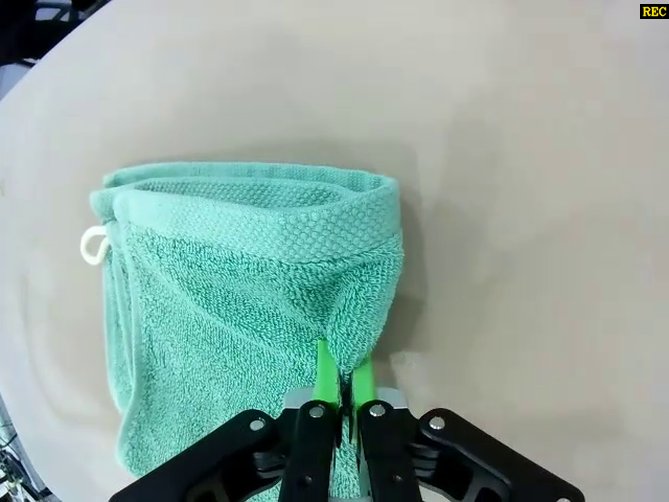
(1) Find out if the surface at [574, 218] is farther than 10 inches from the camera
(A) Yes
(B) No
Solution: B
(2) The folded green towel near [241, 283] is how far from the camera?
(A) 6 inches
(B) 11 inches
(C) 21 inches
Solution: A
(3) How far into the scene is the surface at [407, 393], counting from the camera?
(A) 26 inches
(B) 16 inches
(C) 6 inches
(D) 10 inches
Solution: C
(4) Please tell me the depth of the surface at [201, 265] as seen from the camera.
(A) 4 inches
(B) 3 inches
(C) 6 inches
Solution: C
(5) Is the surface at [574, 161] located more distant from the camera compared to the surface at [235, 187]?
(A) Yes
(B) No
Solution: B
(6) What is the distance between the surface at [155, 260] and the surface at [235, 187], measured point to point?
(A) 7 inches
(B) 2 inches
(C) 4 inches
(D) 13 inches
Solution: B
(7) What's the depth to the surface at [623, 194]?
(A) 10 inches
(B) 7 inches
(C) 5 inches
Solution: C
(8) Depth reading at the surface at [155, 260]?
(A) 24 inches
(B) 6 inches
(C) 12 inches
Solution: B
